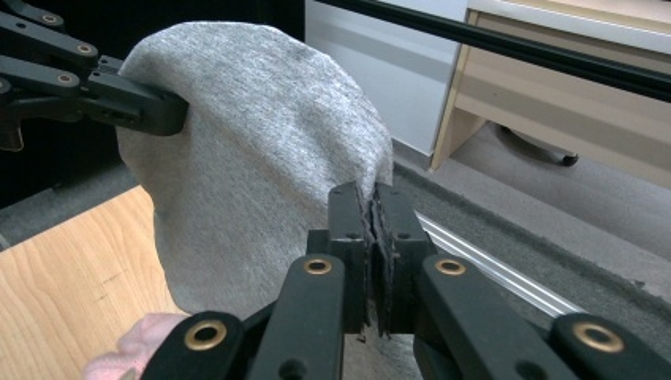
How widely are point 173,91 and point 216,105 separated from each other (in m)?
0.037

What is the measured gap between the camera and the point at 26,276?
1.444 ft

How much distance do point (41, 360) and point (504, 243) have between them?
50.28 inches

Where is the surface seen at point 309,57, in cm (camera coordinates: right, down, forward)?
(-0.9, -4.5, 11.7)

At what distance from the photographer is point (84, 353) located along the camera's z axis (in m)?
0.371

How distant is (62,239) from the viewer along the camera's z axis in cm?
48.5

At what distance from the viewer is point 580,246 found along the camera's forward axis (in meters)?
1.236

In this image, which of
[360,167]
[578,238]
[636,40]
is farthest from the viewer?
[578,238]

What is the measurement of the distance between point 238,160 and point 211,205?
0.036m

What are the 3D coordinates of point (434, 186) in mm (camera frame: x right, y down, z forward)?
(424, -16, 1465)

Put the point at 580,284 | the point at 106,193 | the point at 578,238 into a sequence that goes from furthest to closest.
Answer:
the point at 106,193 > the point at 578,238 > the point at 580,284

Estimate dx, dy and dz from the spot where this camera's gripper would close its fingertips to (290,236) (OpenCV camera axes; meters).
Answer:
(-0.026, 0.012, 0.023)

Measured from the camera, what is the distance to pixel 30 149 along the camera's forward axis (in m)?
1.238

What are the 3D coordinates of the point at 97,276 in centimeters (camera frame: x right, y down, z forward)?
(-30.8, 11.2, 44.2)

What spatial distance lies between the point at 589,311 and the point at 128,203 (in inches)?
50.34

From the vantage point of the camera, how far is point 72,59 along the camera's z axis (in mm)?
151

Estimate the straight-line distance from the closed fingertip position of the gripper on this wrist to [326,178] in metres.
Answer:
0.015

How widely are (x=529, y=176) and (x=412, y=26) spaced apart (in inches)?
37.82

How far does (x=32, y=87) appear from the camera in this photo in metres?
0.135

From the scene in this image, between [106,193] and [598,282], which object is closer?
[598,282]

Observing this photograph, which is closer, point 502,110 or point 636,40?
point 636,40

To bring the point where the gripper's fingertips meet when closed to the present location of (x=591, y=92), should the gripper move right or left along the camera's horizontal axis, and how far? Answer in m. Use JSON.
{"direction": "right", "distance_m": 0.754}

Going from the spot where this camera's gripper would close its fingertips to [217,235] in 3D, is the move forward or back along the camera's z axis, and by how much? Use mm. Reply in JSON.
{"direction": "forward", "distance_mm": 62}

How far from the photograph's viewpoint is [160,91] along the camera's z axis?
0.508ft

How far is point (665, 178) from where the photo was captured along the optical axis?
3.283ft

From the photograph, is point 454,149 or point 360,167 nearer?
point 360,167

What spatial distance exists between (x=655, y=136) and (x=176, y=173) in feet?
4.173
